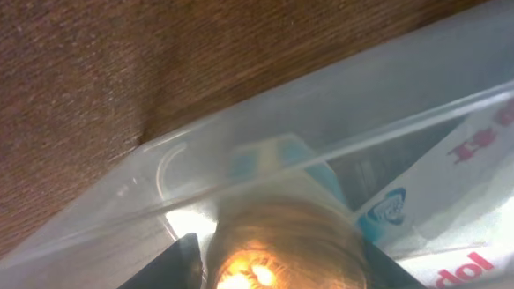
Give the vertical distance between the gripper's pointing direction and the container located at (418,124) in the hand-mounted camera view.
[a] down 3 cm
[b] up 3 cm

b

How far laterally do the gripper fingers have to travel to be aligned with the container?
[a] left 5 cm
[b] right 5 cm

b

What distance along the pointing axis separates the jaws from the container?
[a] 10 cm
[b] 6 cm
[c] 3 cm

c

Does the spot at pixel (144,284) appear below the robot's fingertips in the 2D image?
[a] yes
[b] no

a

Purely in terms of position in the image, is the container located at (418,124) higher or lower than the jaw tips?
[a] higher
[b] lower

a

